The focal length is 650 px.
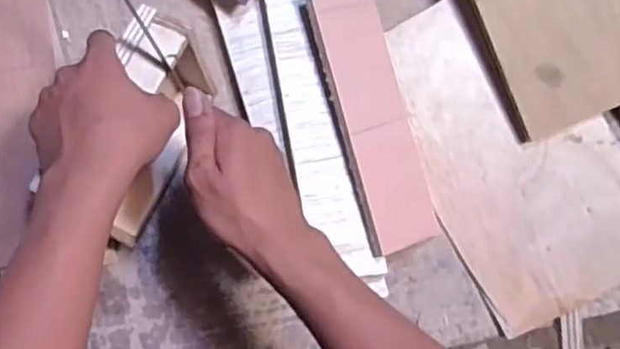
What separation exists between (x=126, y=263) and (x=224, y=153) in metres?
0.20

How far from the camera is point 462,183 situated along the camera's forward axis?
63.5 cm

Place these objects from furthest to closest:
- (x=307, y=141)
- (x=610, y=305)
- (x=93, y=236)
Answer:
(x=610, y=305), (x=307, y=141), (x=93, y=236)

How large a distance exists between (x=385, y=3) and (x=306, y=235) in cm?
27.3

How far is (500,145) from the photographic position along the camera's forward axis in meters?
0.63

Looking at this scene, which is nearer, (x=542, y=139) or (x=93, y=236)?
(x=93, y=236)

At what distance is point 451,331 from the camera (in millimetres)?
637

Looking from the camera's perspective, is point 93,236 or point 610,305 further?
point 610,305

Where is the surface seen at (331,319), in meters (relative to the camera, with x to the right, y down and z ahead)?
(0.011, 0.090, 0.420)

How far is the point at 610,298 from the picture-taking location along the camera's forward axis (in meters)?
0.66

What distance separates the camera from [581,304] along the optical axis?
2.108 ft

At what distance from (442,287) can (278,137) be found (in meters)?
0.21

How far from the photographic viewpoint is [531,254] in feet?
2.09

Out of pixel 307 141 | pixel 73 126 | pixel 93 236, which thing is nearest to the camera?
pixel 93 236

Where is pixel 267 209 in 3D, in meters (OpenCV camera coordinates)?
(-0.031, 0.024, 0.448)

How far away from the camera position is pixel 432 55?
0.62 m

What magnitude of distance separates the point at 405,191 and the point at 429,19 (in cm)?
16.3

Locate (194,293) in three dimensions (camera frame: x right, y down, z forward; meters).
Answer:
(-0.108, 0.109, 0.593)

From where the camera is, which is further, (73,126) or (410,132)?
(410,132)

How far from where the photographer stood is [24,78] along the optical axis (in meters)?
0.54

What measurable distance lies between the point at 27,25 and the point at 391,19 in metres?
0.34

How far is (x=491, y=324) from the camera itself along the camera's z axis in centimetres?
63.9

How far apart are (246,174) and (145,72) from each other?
4.07 inches
